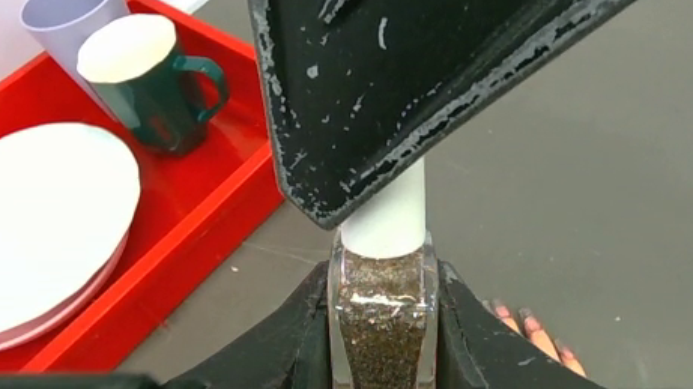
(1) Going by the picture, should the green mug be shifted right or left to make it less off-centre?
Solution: Right.
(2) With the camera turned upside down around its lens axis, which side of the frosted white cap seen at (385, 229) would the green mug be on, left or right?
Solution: Right.
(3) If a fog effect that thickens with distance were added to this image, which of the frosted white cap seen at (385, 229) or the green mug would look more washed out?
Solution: The green mug.
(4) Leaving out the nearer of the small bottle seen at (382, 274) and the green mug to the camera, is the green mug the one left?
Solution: Yes.
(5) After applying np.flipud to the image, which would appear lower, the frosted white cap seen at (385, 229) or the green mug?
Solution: The green mug.
